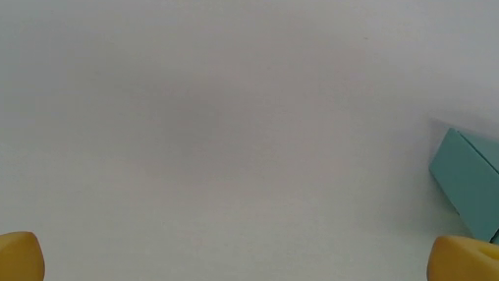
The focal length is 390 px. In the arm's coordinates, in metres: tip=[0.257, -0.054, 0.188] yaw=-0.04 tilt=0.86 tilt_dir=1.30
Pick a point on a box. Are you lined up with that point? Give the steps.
Box: at (498, 185)
Spot straight below the gripper: (176, 258)
Gap right in the picture ≈ 0.183 m
Gap up in the picture ≈ 0.041 m
Picture right, in the arm's axes = (cos(yaw), sin(yaw)) = (cos(-0.04), sin(-0.04)) = (0.999, -0.040)
Picture up, in the arm's axes = (-sin(yaw), cos(yaw)) = (0.040, 0.999)
Move = gap right × picture right + gap up × picture up = 0.183 × (0.999, -0.040) + 0.041 × (0.040, 0.999) = (0.184, 0.034) m
Goal = tip + move = (0.257, -0.054) + (0.184, 0.034) = (0.441, -0.020) m
Length of the move = √(0.184² + 0.034²) = 0.187 m
Lined up (within 0.02 m)? 0.187 ≥ 0.02, so no
